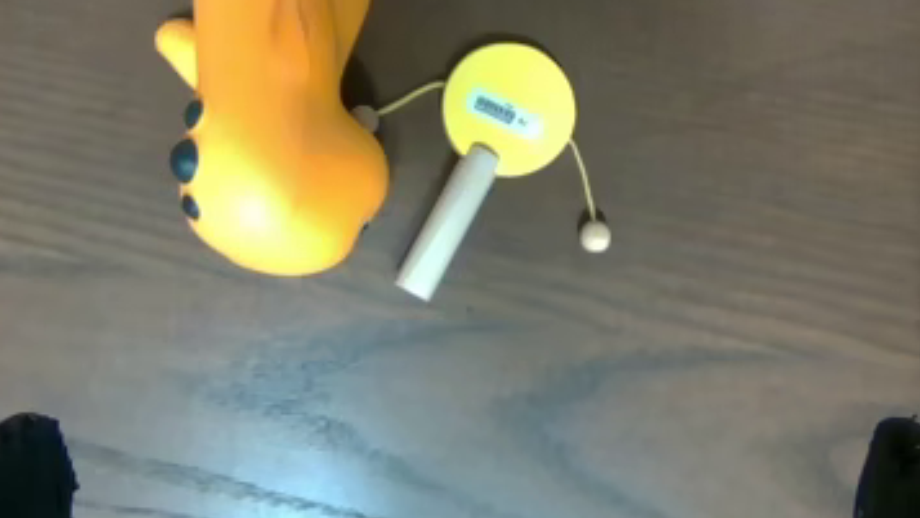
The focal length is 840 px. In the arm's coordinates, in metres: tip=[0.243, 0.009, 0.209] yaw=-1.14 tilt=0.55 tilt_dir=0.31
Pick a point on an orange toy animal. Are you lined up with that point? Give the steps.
Orange toy animal: pixel (277, 161)
Going straight down, the gripper lands at: (403, 309)
Gap right in the picture ≈ -0.039 m
Gap up in the picture ≈ 0.049 m
Picture right, in the arm's axes = (cos(yaw), sin(yaw)) = (cos(-1.14), sin(-1.14)) = (0.418, -0.909)
Picture up, in the arm's axes = (-sin(yaw), cos(yaw)) = (0.909, 0.418)
Move = gap right × picture right + gap up × picture up = -0.039 × (0.418, -0.909) + 0.049 × (0.909, 0.418) = (0.028, 0.056) m
New position = tip + move = (0.243, 0.009) + (0.028, 0.056) = (0.271, 0.065) m
Distance to move = √(0.028² + 0.056²) = 0.063 m
Lined up (within 0.02 m)? 0.063 ≥ 0.02, so no
